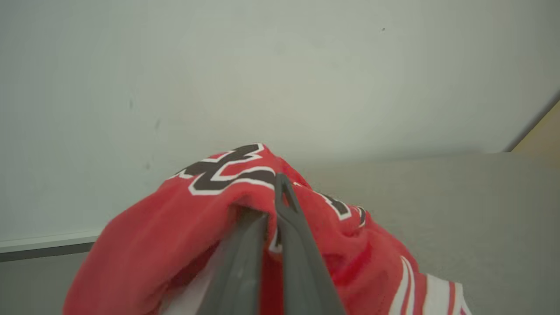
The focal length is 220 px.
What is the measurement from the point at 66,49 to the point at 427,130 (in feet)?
2.05

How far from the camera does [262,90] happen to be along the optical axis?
0.33m

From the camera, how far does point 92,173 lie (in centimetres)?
35.1

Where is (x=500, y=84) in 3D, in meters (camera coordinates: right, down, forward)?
(0.463, -0.188, 0.422)

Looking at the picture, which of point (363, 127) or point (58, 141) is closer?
point (58, 141)

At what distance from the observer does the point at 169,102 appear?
0.31 m

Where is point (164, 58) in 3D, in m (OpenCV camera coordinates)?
(-0.151, -0.150, 0.270)

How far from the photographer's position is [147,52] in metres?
0.26

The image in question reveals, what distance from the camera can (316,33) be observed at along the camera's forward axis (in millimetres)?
291

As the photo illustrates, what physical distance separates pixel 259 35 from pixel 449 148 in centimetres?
52.9

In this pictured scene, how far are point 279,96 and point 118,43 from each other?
0.22 metres

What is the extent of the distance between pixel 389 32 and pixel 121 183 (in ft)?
1.68

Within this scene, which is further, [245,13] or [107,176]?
[107,176]

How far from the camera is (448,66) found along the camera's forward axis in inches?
14.42

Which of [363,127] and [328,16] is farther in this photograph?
[363,127]

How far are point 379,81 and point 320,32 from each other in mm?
138

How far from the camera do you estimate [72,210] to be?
1.281 ft

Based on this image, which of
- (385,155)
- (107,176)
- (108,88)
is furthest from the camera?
(385,155)

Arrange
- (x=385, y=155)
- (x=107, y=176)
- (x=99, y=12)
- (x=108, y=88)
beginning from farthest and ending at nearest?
(x=385, y=155), (x=107, y=176), (x=108, y=88), (x=99, y=12)

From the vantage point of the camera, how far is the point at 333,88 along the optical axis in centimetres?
35.1

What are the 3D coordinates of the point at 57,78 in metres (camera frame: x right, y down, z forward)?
(-0.285, -0.121, 0.254)

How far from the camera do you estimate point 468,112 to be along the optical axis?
0.45 metres

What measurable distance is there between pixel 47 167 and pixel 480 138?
0.93 metres
